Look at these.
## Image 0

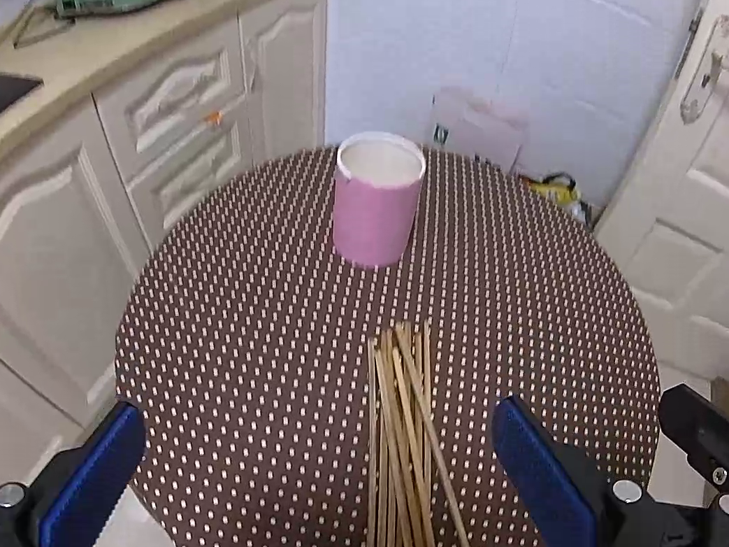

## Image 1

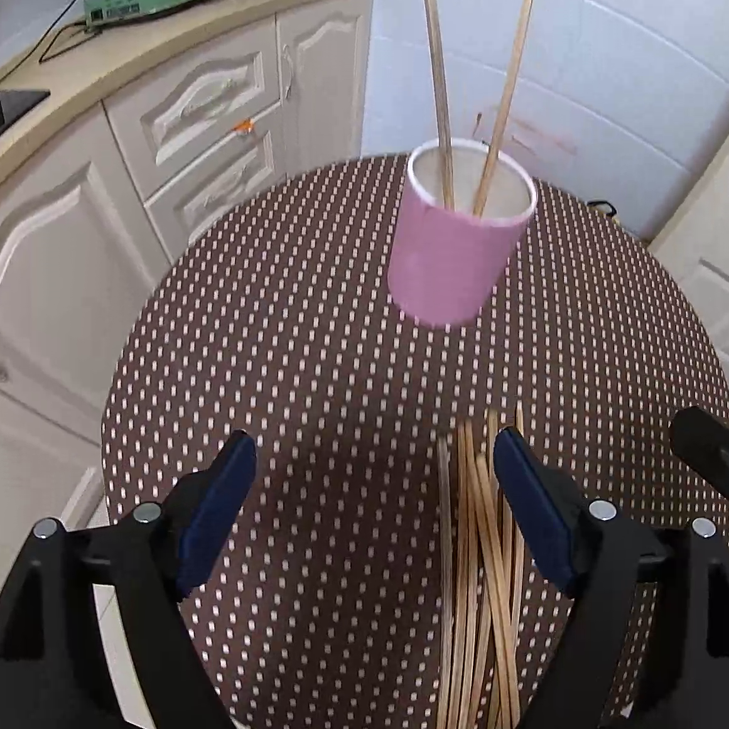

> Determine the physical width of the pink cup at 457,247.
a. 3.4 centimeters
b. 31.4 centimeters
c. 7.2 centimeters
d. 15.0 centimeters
c. 7.2 centimeters
